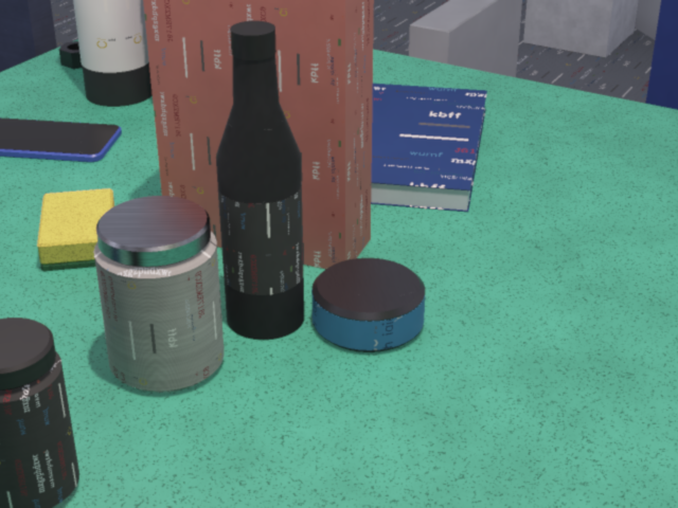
How far is the jar at column 159, row 292 from where the picture was taken? 71.6 cm.
How far is the spot at pixel column 148, row 366 from where the picture was taken? 74.6 cm.
How far is the sponge at column 71, row 228 from where the picture was taken? 91.3 cm.
How far is the spot at pixel column 142, row 191 from where the picture was taken? 102.8 cm.
How far is the spot at pixel column 380, row 181 from where the picture was taken? 99.3 cm.
How far is the bottle at column 260, row 196 from where the picture was taken? 75.7 cm.
